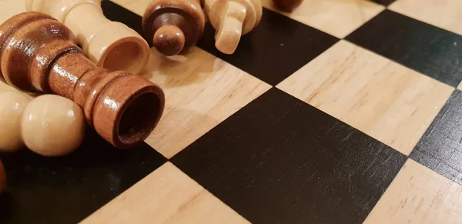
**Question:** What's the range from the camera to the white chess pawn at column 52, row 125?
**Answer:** It's roughly 14.6 centimeters from the lens.

